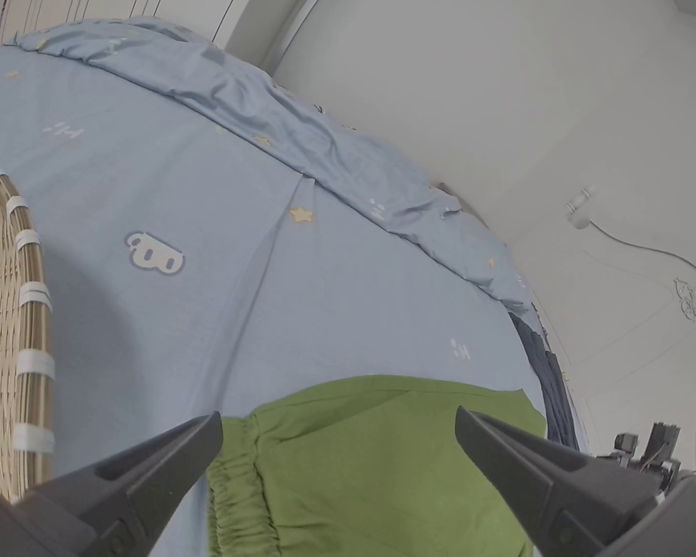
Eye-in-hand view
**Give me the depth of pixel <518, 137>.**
124.7 cm.

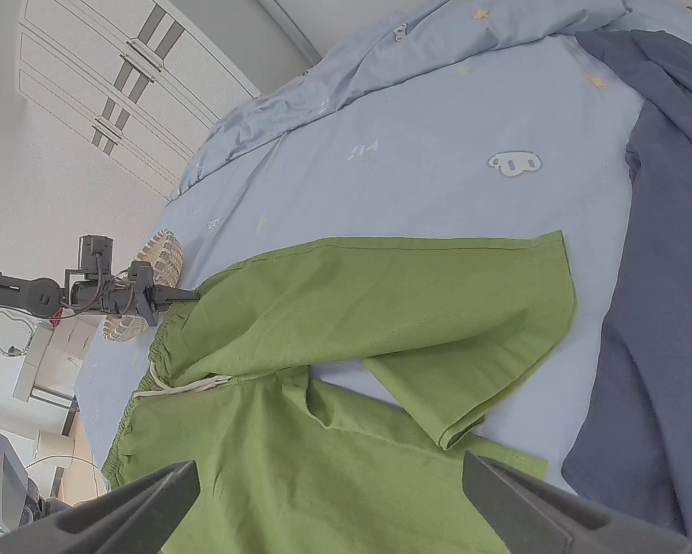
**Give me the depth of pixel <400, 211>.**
30.4 cm.

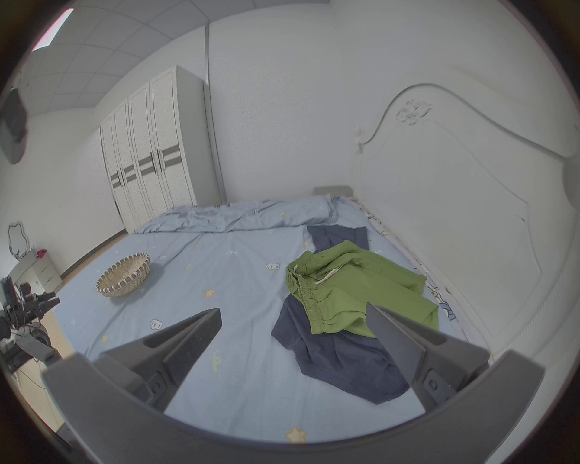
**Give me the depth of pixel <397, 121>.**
51.5 cm.

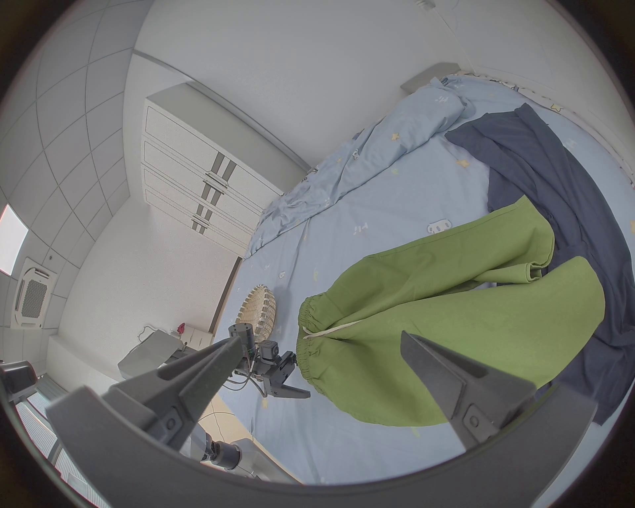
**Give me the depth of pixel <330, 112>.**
120.1 cm.

